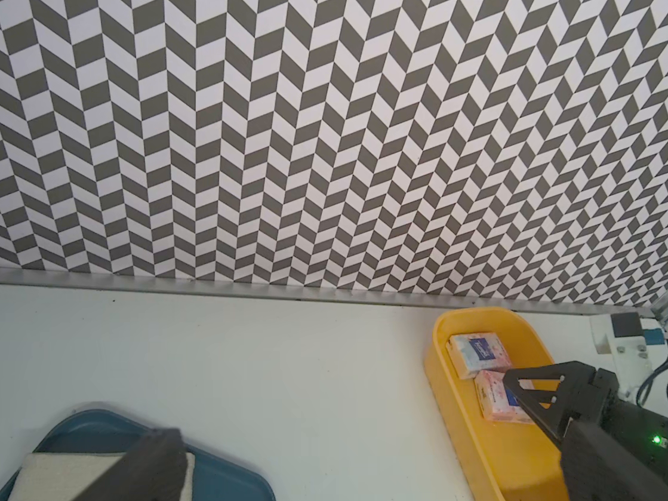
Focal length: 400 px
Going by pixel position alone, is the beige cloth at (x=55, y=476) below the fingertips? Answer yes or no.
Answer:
Yes
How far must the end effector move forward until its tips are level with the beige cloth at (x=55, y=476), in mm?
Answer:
Roughly 144 mm
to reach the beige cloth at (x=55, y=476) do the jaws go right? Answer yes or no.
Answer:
No
